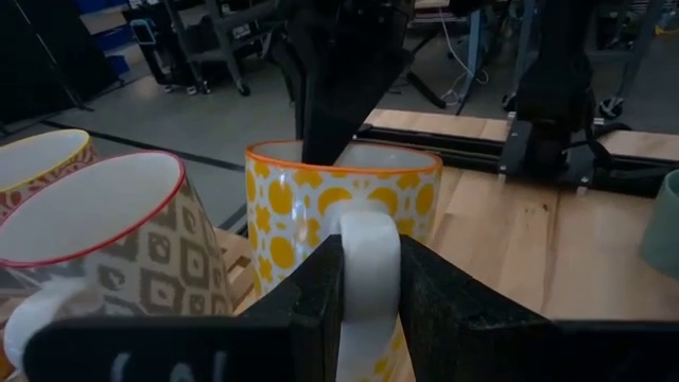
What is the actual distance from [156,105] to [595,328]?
13.346 ft

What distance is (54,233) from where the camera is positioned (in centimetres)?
16.4

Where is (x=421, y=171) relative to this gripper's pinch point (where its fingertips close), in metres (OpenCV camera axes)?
(0.017, -0.027, 0.008)

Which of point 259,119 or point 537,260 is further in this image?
point 259,119

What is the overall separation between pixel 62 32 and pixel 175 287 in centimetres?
472.0

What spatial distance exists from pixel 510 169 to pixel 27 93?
14.993 ft

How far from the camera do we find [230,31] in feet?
10.935

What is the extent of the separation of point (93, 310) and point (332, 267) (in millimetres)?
127

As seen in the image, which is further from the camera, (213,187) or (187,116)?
(187,116)

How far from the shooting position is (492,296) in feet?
0.219

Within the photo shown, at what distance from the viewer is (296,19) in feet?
0.558

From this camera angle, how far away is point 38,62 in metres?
3.417

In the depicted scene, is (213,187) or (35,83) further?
(35,83)

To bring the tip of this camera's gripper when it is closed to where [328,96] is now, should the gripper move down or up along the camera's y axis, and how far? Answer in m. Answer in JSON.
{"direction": "up", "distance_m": 0.066}

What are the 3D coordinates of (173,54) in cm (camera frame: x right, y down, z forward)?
(-169.5, -140.3, 343.1)

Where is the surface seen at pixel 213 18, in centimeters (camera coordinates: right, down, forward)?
(-114.6, -157.1, 305.2)

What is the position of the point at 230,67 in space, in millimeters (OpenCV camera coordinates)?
(-1059, -1207, 3262)

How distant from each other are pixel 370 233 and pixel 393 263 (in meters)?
0.010

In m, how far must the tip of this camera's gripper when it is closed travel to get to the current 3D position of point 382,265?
0.017

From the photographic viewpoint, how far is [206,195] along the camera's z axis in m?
2.134

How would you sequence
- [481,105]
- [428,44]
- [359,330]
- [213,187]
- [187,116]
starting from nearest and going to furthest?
1. [359,330]
2. [213,187]
3. [481,105]
4. [187,116]
5. [428,44]

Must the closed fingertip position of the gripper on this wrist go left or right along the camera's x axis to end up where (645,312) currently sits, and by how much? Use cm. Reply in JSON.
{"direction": "right", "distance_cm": 30.0}

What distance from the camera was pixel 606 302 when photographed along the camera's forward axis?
360mm

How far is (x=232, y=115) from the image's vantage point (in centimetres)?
302.1

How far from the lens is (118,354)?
0.113ft

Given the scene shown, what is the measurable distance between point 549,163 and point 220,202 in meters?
1.866

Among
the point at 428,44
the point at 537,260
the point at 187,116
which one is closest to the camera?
the point at 537,260
